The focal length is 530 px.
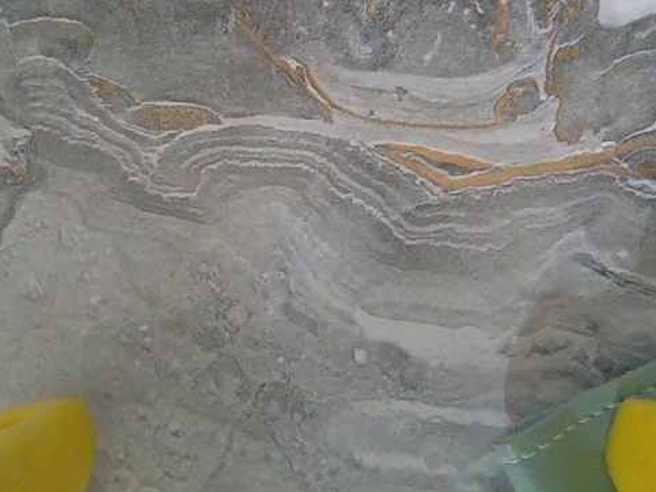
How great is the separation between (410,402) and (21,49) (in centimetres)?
10.0

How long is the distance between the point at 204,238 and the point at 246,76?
3.2 cm

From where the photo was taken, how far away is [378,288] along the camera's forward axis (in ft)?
0.330

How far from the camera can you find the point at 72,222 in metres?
0.102

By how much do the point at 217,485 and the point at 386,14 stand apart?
95mm

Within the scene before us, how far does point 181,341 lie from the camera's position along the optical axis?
102 millimetres

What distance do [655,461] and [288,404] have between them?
6.2 centimetres

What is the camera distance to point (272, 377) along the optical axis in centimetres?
10.2

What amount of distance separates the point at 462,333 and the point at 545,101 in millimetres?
47

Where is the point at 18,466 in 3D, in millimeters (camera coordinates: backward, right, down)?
(-77, -43, 31)

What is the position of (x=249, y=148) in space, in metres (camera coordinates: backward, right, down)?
(-0.101, -0.015, -0.018)

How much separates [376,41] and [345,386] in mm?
66

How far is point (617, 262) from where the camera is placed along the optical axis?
0.325 ft

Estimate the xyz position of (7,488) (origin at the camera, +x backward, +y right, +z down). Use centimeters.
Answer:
(-7.4, -4.4, 3.3)

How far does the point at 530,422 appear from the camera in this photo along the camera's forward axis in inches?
3.80

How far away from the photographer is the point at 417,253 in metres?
0.100

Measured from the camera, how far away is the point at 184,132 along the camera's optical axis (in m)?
0.101

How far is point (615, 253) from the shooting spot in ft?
0.325
